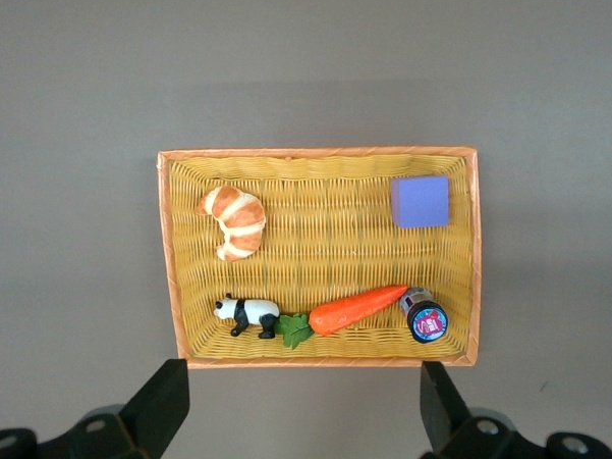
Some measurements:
What lateral correction lines the TCP up with the purple block at [420, 199]?
right: 12 centimeters
how much distance between gripper fingers and the basket at [333, 245]
around 39 centimeters
Tell me how far into the scene the purple block at [420, 199] sits, measured from the camera.
around 49 centimeters
in my own camera frame should I move up or down so I'm pointing straight at the purple block at [420, 199]
up
